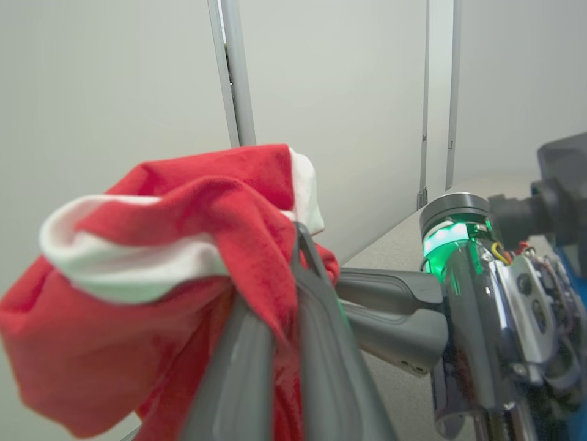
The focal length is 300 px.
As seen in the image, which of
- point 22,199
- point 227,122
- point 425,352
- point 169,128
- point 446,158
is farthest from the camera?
point 446,158

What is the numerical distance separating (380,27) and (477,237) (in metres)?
1.129

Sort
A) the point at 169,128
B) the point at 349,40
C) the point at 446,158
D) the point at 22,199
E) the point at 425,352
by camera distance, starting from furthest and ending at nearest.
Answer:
the point at 446,158 > the point at 349,40 > the point at 169,128 > the point at 22,199 > the point at 425,352

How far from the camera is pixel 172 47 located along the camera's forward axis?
558 millimetres

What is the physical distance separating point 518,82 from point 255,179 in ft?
4.621

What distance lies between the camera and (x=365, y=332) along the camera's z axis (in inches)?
4.75

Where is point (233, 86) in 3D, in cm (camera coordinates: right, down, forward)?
(-13.7, -31.0, 67.7)

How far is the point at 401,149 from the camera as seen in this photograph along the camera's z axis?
132.5 cm

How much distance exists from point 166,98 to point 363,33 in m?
0.730

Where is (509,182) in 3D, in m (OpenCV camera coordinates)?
(0.818, -0.143, 1.113)

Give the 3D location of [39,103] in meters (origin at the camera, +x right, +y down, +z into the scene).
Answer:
(-0.389, -0.179, 0.436)

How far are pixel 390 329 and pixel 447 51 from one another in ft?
4.810

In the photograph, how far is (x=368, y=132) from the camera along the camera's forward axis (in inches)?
43.57

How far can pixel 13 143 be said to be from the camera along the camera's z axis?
423mm

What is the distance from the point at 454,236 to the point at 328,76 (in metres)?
0.855

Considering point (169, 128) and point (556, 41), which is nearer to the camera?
point (169, 128)

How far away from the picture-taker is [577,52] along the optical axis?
94.5 centimetres

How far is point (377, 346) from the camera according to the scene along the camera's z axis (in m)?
0.121

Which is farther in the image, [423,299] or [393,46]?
[393,46]

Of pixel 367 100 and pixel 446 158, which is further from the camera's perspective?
pixel 446 158

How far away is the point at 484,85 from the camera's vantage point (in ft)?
3.807

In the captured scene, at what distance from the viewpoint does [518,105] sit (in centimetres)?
112.5
